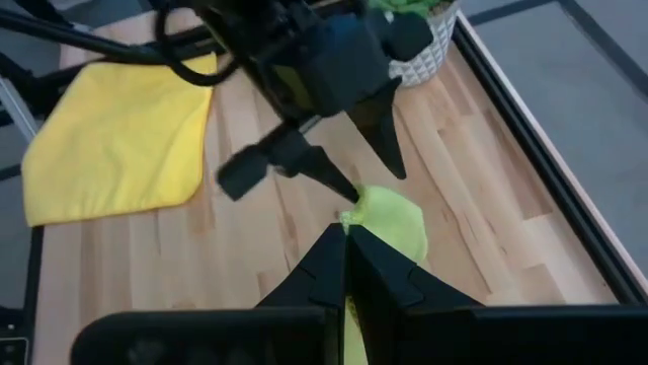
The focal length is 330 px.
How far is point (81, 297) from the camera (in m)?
0.46
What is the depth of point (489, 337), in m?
0.04
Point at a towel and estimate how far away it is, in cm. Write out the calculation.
Pixel: (113, 158)
Opposite edges: (30, 144), (203, 144)
Apparent size = 203 - 30 = 173 px
Physical size: about 29.9 cm
Depth = focal length * physical size / apparent size = 330 * 29.9 / 173 = 57.0 cm
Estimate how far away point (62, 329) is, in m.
0.45
